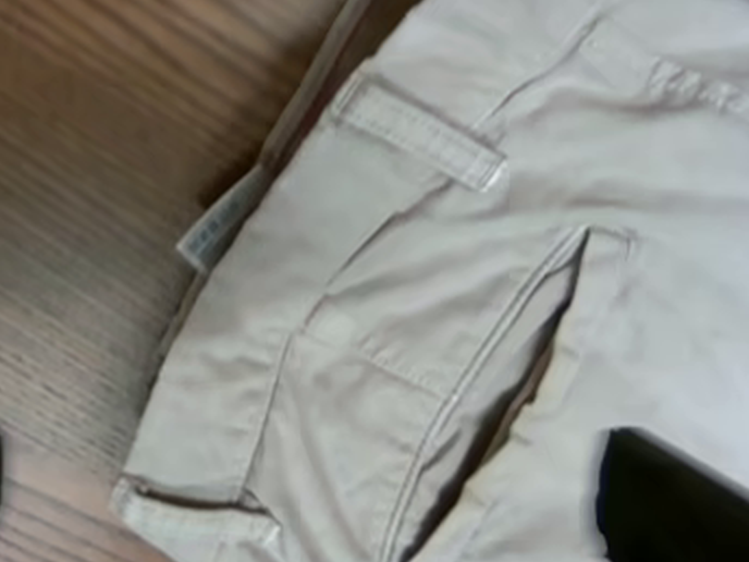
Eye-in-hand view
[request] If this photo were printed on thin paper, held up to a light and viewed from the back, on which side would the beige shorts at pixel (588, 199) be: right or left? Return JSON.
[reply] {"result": "left"}
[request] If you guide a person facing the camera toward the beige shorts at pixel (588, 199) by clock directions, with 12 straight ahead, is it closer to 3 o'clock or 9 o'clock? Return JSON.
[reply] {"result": "9 o'clock"}
